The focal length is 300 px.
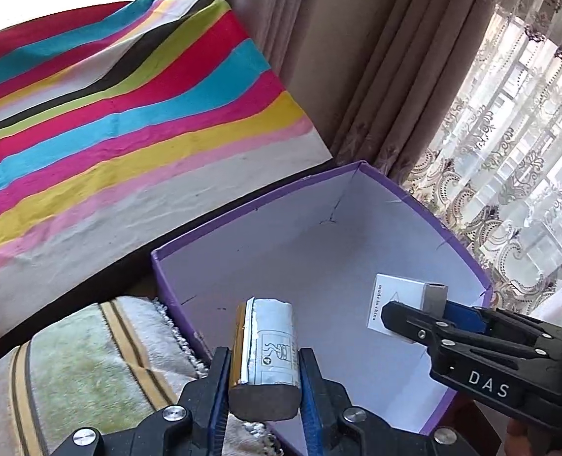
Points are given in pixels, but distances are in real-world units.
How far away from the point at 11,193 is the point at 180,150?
0.633ft

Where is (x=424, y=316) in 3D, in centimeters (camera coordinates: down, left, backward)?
(4.8, -8.5, -15.8)

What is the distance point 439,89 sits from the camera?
2.464ft

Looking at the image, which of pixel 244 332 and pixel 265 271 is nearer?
pixel 244 332

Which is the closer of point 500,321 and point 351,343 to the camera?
point 500,321

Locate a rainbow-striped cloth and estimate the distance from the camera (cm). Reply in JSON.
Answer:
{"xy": [95, 119], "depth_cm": 33.3}

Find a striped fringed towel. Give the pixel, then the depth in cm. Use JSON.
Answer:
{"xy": [71, 409], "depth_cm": 8.8}

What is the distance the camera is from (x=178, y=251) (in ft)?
0.77

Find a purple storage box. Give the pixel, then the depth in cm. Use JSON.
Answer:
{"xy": [218, 227], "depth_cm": 26.0}

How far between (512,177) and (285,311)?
1.00 m

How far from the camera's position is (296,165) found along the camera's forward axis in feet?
1.15

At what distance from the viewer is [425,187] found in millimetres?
1069

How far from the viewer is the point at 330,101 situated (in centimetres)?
96.4

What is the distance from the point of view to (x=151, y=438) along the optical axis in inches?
2.21

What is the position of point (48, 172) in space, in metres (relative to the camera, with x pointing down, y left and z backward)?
(-0.070, 0.241, -0.248)

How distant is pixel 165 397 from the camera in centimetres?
11.3

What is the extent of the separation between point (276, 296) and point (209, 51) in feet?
1.26

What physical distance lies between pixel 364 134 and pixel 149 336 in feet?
3.21

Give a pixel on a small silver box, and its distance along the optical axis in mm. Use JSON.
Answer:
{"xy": [268, 360], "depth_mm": 95}

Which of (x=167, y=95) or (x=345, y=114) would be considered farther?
(x=345, y=114)

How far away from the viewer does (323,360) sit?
30.7 cm
